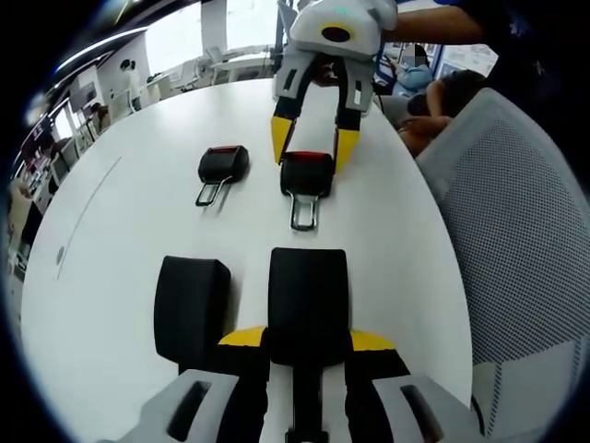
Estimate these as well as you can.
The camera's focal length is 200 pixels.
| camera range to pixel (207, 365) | 62 millimetres |
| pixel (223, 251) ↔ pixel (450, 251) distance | 230 millimetres |
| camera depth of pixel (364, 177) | 216 millimetres |
